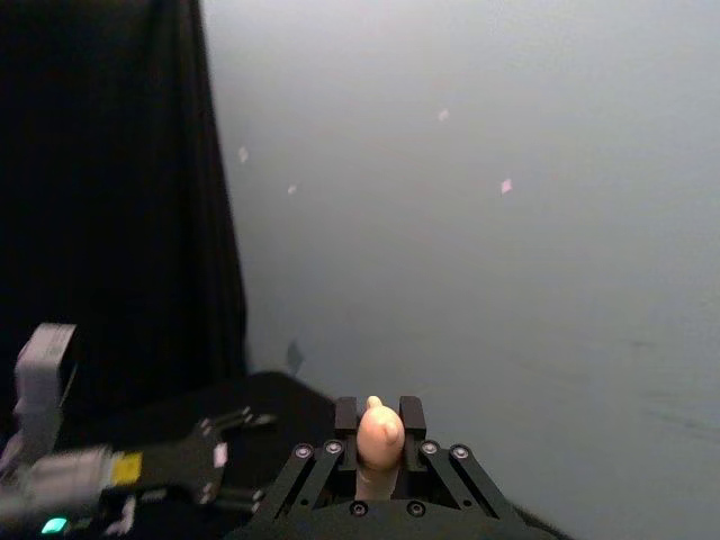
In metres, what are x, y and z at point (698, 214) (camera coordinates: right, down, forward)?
(0.257, -0.042, 0.331)

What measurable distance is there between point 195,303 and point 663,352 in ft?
2.97

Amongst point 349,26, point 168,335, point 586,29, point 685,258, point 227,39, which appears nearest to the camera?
point 685,258

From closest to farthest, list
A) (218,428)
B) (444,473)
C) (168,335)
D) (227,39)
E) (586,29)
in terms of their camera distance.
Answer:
(444,473) < (586,29) < (218,428) < (227,39) < (168,335)

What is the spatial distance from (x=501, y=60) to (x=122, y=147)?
2.561ft

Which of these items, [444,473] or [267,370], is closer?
[444,473]

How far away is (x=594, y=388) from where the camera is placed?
41.3 centimetres

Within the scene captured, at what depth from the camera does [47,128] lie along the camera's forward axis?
0.82 meters

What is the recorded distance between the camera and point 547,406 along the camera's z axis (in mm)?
455

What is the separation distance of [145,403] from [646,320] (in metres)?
0.96

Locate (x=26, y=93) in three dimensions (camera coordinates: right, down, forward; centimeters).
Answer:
(-60.2, -32.1, 79.9)

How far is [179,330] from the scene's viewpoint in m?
1.01

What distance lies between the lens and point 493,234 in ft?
1.56

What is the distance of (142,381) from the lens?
0.96 m

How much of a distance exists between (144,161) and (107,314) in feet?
1.08

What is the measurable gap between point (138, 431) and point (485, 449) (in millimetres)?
558

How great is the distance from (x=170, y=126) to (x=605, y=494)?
0.99m

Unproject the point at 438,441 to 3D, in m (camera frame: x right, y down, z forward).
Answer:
(0.108, 0.229, 0.590)

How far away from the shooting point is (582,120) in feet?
1.26

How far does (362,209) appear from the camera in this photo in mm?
640

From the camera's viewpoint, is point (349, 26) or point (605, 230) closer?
point (605, 230)

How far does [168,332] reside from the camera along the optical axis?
0.99 meters

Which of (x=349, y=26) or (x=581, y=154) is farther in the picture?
(x=349, y=26)
